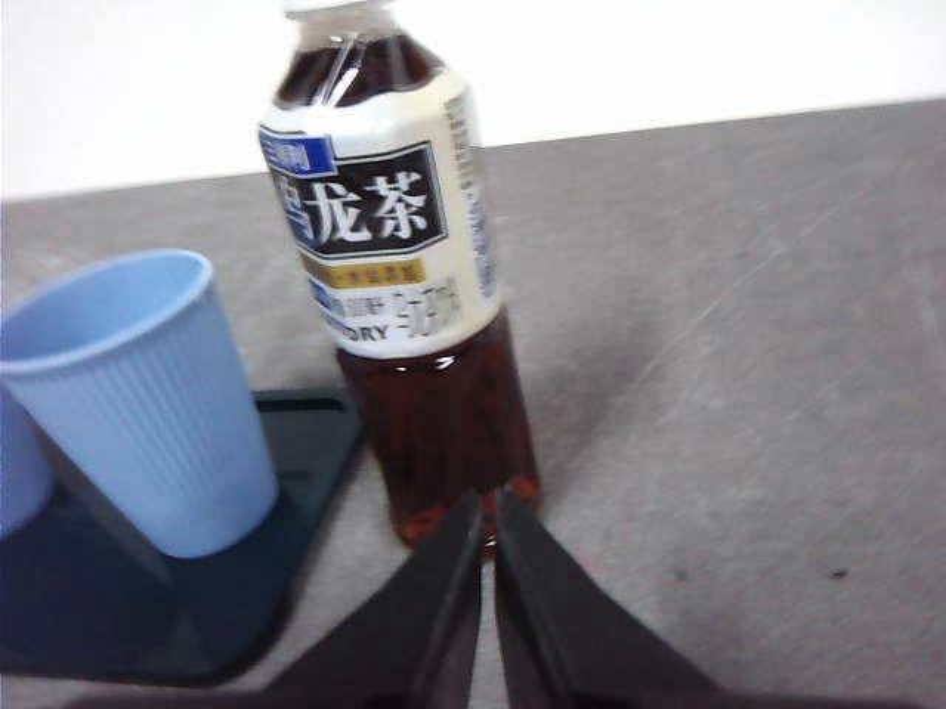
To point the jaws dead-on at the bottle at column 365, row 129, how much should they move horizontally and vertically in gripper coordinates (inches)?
It's 1.2 inches to the left and 2.5 inches up in the gripper's frame.
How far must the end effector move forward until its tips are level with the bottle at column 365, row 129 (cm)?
Something like 7.6 centimetres.
